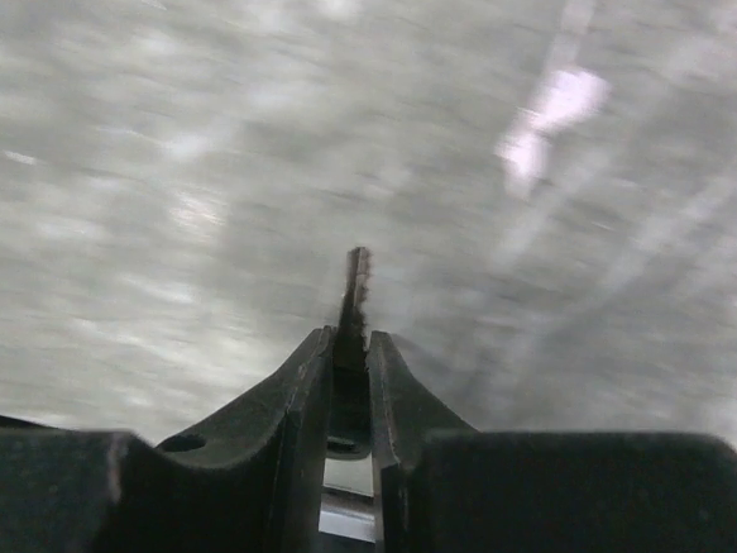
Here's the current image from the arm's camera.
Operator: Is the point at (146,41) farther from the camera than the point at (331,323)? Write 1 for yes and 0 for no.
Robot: 0
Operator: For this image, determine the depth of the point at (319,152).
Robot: about 5.3 inches
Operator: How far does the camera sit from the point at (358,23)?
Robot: about 4.9 inches
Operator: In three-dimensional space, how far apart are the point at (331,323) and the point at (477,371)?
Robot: about 1.7 inches
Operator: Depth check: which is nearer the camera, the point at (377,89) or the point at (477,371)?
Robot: the point at (377,89)
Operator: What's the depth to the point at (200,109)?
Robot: about 5.2 inches
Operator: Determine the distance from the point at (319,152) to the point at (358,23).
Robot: about 1.2 inches
